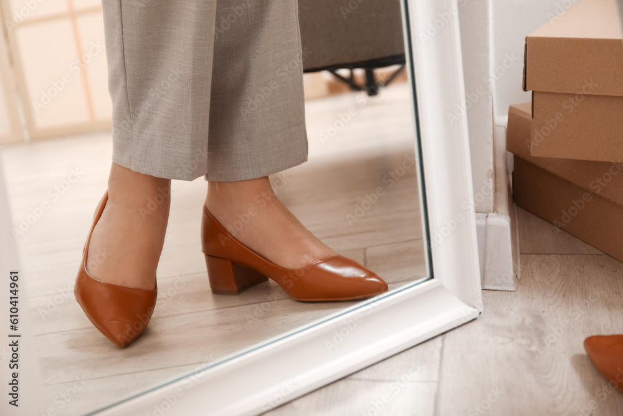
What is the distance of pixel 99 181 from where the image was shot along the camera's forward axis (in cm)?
58

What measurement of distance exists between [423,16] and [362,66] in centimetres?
36

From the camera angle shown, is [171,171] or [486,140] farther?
[486,140]

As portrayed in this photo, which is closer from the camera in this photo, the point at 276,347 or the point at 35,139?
the point at 276,347

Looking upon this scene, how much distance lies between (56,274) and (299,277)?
0.85 ft

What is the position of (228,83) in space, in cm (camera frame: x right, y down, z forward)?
(-9, -13, 53)

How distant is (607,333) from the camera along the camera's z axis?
1.55 feet

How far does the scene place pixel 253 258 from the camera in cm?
59

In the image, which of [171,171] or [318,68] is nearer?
[171,171]

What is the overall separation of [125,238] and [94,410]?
18cm

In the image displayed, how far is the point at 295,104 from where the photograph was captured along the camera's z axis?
56cm

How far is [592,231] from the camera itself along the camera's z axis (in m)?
0.65

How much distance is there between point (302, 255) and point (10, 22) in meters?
0.39

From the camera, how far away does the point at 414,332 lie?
1.61 feet

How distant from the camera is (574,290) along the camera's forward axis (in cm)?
55

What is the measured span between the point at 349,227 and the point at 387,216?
56 millimetres

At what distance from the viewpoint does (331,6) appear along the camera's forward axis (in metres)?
0.79

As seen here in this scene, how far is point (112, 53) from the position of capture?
1.52 ft

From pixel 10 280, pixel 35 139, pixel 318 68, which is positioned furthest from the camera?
pixel 318 68

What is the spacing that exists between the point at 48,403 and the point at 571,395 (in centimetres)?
41

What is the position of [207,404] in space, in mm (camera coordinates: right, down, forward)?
(-84, 158, 417)

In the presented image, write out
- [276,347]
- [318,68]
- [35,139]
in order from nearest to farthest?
[276,347]
[35,139]
[318,68]

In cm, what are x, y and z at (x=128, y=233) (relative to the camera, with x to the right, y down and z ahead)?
(-19, 3, 54)
